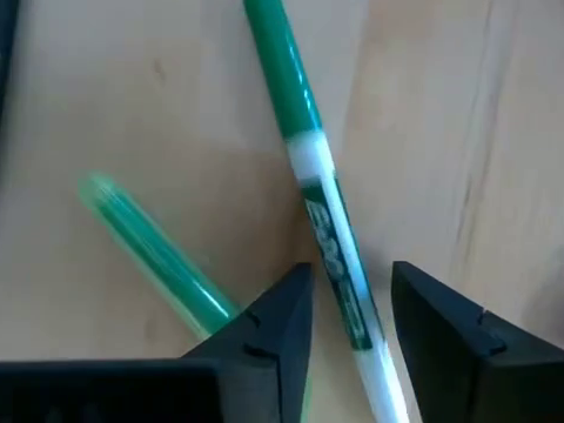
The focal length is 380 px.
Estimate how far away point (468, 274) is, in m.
0.114
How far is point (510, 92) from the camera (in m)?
0.113
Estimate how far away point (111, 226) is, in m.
0.109
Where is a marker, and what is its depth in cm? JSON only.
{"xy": [297, 118], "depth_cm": 10.7}
